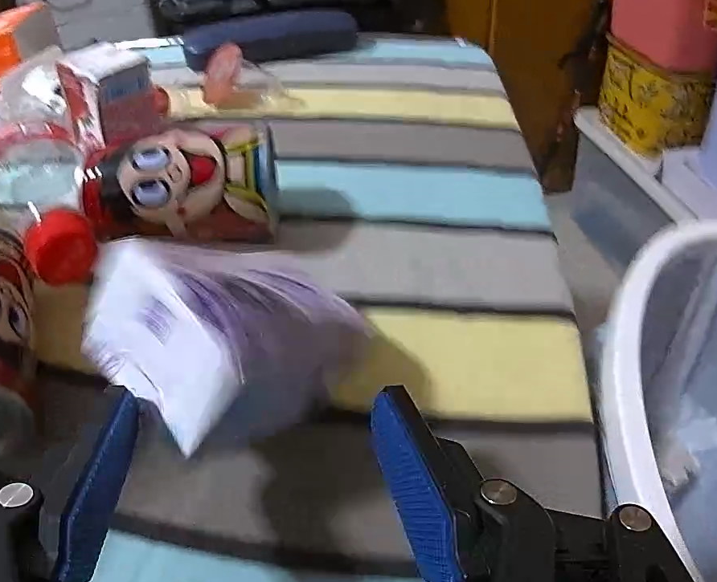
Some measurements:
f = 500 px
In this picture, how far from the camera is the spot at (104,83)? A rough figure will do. I'd say 0.20m.
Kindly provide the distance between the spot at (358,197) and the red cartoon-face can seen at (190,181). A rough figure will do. I get 0.09m.
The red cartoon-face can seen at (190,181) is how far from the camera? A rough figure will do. About 0.18m from the camera.
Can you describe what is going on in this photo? A gripper with two blue-padded fingers is over a surface covered in striped cloth, with a blurry white and purple box between and just beyond the fingers. Cans with a cartoon face, a clear container and other small items are gathered on the left, and a long dark blue case lies at the far end. A white-rimmed container stands on the right.
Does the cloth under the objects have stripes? Yes, it is striped.
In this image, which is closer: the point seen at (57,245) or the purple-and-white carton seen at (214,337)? The purple-and-white carton is nearer.
